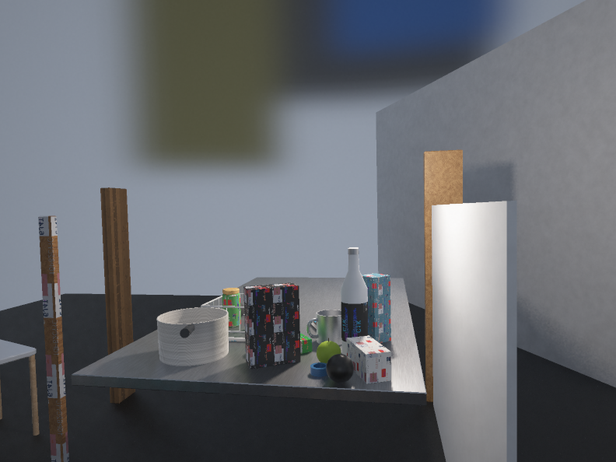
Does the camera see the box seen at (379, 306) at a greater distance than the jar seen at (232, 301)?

No

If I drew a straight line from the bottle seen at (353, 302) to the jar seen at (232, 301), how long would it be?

0.52 m

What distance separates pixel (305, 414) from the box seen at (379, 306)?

1.45 m

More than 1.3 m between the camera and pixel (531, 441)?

Yes

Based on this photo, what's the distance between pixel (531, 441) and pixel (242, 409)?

1.55 m

